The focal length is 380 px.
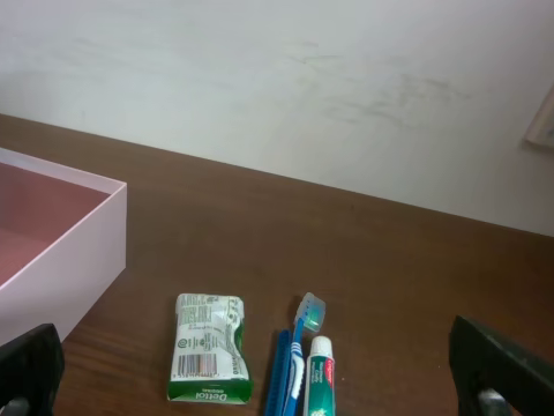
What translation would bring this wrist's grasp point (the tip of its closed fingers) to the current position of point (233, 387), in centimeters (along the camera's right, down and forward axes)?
(-1.9, 8.4, 15.0)

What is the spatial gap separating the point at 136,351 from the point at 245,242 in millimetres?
191

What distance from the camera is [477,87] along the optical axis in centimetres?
55.8

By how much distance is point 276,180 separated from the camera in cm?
61.7

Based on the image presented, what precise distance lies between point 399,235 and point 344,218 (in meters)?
0.080

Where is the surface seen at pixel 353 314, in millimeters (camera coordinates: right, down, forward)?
(75, 105, 377)

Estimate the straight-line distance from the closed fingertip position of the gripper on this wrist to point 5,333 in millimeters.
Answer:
163

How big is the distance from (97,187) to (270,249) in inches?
8.07

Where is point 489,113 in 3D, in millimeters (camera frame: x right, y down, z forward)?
(310, -138, 575)

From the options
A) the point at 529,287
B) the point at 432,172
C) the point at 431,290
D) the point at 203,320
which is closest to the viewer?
the point at 203,320

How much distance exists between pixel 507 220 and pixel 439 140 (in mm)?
190

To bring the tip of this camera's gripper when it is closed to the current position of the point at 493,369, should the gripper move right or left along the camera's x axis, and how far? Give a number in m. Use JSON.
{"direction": "right", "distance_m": 0.054}

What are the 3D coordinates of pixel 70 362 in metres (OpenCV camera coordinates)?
(-0.148, 0.111, 0.255)

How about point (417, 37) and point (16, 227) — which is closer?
point (16, 227)

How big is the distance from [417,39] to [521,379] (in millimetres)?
548

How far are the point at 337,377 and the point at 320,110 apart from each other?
399 millimetres

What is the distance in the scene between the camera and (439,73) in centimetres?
55.2

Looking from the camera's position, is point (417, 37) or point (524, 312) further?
point (417, 37)

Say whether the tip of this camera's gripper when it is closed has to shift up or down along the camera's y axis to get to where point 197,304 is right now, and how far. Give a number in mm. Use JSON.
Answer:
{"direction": "down", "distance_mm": 42}

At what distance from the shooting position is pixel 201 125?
1.982ft

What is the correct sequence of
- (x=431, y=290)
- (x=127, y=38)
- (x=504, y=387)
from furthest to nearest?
(x=127, y=38), (x=431, y=290), (x=504, y=387)

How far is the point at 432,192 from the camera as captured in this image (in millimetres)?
640

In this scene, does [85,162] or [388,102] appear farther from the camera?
[388,102]

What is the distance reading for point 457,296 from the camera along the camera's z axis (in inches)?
17.68

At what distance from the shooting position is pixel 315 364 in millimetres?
285

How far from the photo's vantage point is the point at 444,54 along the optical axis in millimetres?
540

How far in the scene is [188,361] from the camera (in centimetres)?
24.5
